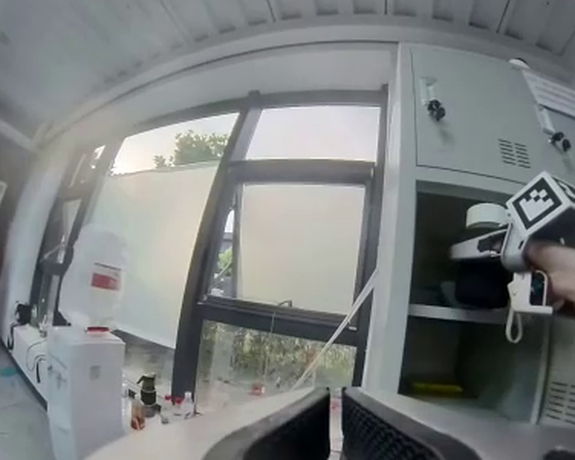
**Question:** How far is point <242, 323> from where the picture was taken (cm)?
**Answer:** 108.3 cm

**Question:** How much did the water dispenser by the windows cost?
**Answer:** The photo can't show its price

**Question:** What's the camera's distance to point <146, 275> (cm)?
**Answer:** 150.5 cm

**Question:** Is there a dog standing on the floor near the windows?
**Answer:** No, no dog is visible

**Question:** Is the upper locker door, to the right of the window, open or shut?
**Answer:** Shut

